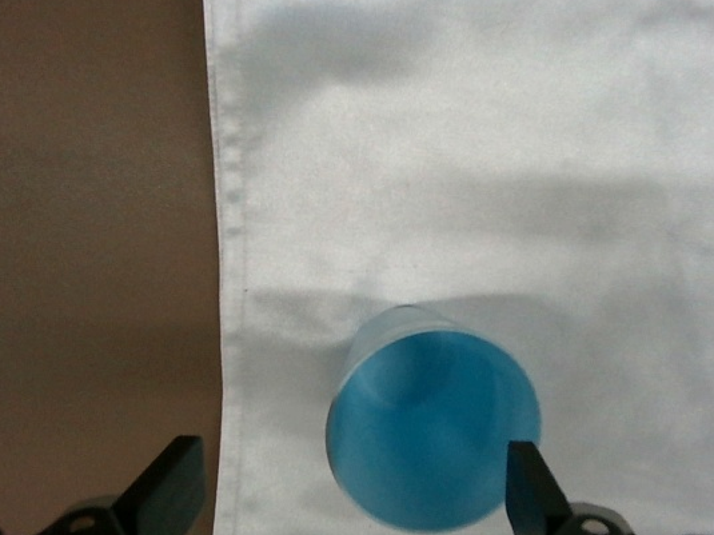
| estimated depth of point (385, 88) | 23.5 centimetres |
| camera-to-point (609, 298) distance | 25.6 centimetres |
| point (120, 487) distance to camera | 27.1 centimetres |
